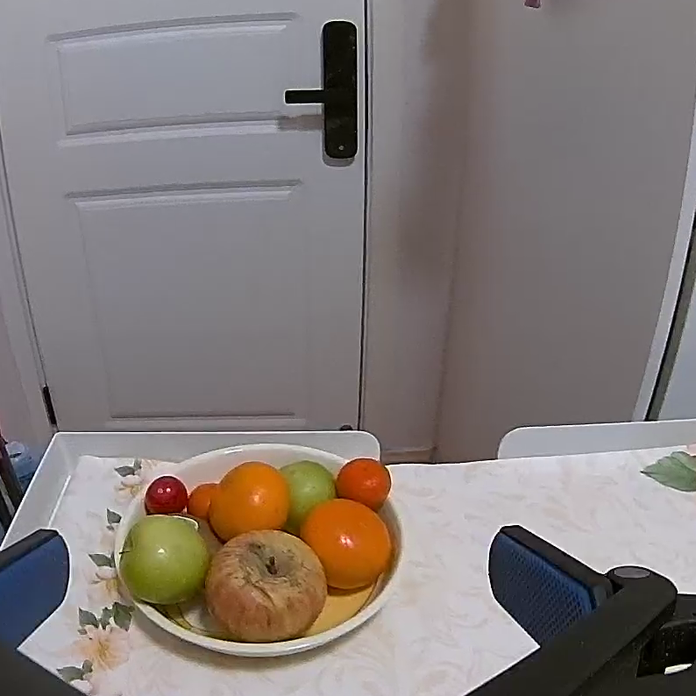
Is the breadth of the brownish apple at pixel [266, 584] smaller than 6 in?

Yes

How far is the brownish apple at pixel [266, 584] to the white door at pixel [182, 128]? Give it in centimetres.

107.1 cm

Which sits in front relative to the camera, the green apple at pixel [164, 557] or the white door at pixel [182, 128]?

The green apple

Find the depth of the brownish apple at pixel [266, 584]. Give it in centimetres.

35.2 cm

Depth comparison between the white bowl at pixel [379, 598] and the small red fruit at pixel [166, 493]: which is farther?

The small red fruit

